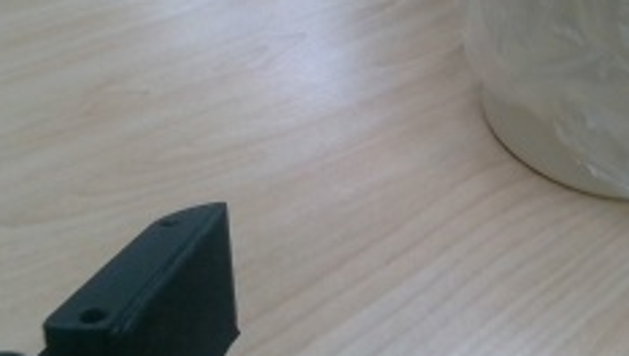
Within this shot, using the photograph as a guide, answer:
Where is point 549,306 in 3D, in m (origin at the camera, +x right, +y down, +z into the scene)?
(0.093, 0.051, 0.221)

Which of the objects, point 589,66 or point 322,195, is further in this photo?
point 322,195

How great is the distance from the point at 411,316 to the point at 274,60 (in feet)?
0.603

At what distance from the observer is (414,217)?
10.13 inches

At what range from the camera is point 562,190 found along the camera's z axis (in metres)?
0.266

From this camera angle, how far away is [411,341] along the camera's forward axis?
213 millimetres

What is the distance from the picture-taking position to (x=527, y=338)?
0.211 m

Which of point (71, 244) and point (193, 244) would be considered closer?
point (193, 244)

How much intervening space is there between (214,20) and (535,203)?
228 mm

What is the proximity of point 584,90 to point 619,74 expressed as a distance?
1.6 cm

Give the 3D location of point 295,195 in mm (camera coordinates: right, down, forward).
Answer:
(-8, 8, 269)

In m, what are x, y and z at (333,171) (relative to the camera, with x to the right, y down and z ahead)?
(0.010, -0.003, 0.279)

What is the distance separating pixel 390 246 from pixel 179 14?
22.0cm

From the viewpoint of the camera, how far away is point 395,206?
0.262 metres

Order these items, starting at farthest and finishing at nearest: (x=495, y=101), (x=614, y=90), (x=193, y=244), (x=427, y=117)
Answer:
(x=427, y=117)
(x=495, y=101)
(x=614, y=90)
(x=193, y=244)

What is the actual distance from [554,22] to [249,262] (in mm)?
153

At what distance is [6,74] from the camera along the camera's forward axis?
0.339 m

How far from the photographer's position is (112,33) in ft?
1.201

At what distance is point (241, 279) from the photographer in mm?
237

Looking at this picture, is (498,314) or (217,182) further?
(217,182)

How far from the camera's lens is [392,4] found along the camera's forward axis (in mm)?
392

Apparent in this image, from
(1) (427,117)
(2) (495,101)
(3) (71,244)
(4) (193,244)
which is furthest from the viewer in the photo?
(1) (427,117)

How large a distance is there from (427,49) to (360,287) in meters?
0.179
